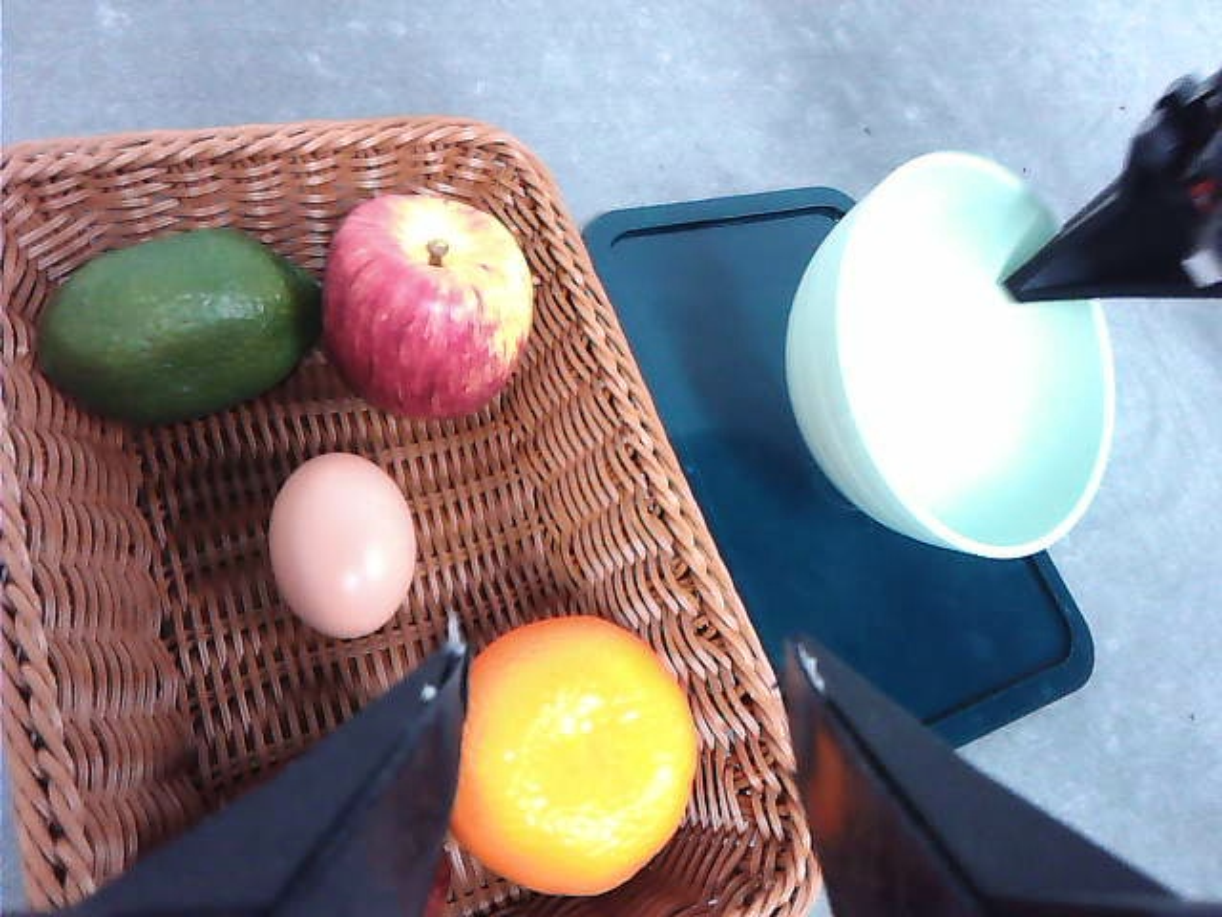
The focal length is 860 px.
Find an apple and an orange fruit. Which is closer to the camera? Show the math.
Apple: at (426, 285), depth ≈ 27.4 cm
Orange fruit: at (579, 736), depth ≈ 24.3 cm
Depths: 24.3 < 27.4
Closer to the camera: orange fruit
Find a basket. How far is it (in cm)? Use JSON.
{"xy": [163, 679], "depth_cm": 26.2}
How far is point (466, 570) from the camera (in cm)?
31.7
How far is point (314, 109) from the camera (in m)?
0.386
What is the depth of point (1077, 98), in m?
0.582
